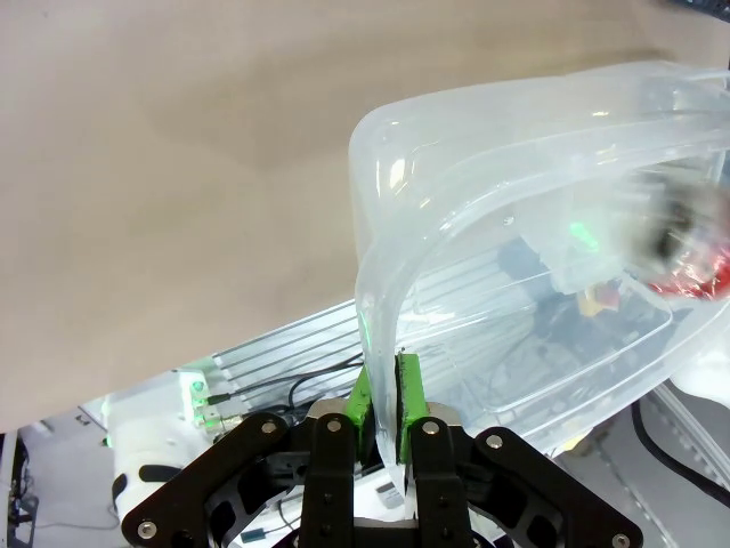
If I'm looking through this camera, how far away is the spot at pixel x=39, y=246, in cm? 24.2
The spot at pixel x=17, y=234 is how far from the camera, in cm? 22.8
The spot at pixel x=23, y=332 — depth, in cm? 25.9
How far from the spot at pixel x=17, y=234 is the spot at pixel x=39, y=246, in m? 0.020
